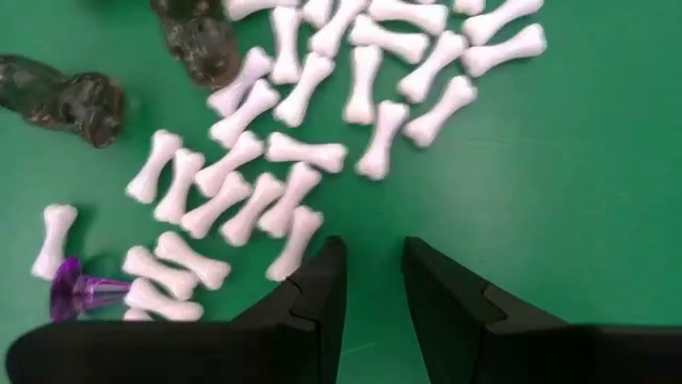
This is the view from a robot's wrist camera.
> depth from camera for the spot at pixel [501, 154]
11.4cm
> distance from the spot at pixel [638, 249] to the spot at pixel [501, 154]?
5.4cm
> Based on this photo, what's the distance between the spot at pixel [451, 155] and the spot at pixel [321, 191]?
4.4cm
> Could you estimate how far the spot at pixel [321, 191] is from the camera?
11.5cm
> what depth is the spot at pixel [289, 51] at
11.3cm
